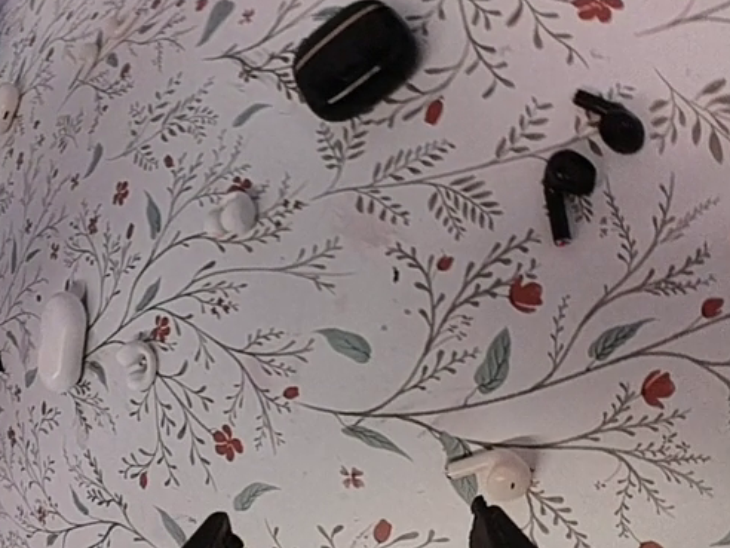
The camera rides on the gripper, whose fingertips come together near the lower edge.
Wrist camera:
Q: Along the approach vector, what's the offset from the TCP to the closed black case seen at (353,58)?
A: 14.2 cm
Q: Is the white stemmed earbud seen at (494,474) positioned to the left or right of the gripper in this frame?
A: right
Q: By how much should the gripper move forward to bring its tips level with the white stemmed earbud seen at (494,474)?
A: 4.8 cm
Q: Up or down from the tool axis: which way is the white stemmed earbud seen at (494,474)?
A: down
